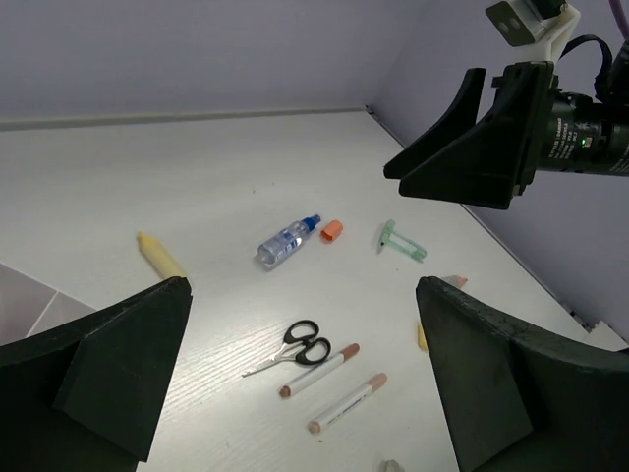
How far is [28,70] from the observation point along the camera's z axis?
524mm

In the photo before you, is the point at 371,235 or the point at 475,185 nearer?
the point at 475,185

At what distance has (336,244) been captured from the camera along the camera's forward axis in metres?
0.62

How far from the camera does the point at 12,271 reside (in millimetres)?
303

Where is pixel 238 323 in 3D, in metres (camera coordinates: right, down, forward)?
(-0.095, 0.098, 0.463)

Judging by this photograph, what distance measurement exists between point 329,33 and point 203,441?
0.75 m

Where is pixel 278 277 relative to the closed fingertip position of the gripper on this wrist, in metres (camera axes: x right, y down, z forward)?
(-0.047, 0.033, 0.381)

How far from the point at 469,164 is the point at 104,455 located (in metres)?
0.27

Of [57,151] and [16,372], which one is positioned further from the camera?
[57,151]

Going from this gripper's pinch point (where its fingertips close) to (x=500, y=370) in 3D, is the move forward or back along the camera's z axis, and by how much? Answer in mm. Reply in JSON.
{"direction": "back", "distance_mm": 66}

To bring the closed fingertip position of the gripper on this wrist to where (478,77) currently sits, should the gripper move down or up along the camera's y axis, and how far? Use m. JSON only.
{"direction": "up", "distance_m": 0.156}

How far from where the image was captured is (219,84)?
721 mm

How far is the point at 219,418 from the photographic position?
38.7 cm

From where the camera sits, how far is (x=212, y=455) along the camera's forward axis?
36.3 cm

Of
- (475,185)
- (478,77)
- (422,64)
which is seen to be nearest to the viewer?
(475,185)

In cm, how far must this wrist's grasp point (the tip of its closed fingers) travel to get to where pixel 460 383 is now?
6.7

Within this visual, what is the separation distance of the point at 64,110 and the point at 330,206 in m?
0.45

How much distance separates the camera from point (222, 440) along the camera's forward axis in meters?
0.38

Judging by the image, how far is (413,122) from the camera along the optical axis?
972 mm

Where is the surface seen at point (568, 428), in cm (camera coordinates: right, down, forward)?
(4.1, 3.0, 6.2)

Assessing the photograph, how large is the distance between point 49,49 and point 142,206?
0.25 metres

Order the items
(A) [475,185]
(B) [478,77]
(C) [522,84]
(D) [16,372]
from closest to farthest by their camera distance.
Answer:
(D) [16,372] → (C) [522,84] → (A) [475,185] → (B) [478,77]

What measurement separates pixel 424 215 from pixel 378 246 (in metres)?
0.17

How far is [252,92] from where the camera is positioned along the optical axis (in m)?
0.78

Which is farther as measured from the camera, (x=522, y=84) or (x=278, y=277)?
(x=278, y=277)

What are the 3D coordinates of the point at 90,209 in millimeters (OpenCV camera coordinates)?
(-289, -40, 486)

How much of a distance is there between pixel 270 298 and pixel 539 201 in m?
0.61
